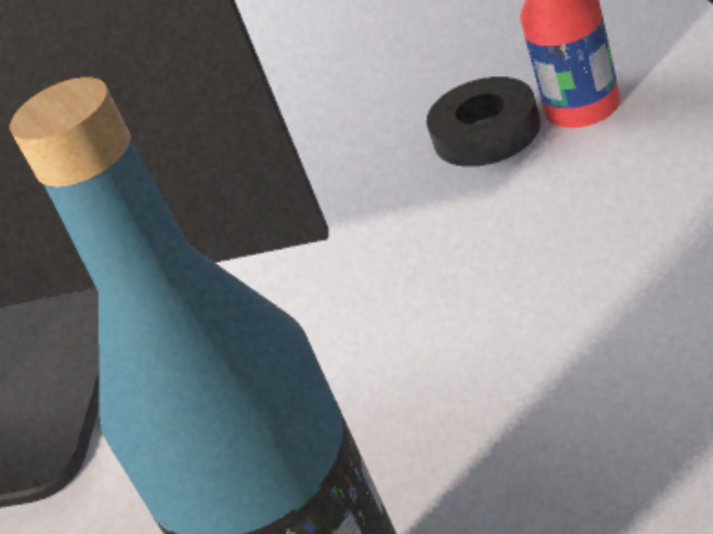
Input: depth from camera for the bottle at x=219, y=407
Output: 40.4 cm or so.
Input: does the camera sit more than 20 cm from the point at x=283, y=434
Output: yes
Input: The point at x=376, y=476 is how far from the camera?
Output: Close to 63.4 cm.
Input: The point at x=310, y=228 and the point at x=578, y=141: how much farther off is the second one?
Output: I'd say 12.6 cm.
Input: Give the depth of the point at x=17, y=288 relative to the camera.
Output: I'd say 70.0 cm.
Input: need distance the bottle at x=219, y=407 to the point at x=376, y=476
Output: It comes to 24.4 cm.
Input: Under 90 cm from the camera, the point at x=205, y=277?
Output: yes
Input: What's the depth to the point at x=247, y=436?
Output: Looks like 40.7 cm.
